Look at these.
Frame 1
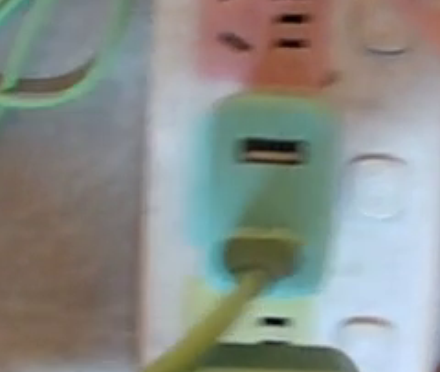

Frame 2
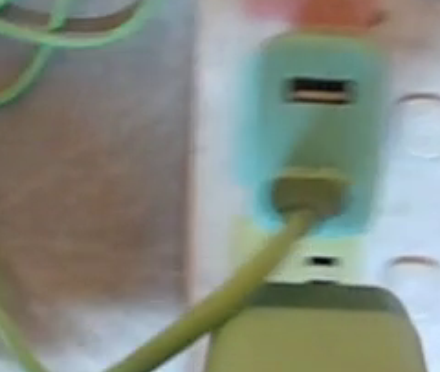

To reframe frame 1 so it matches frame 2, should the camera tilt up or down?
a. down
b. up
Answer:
a
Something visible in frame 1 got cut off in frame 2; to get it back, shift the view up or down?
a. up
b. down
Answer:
a
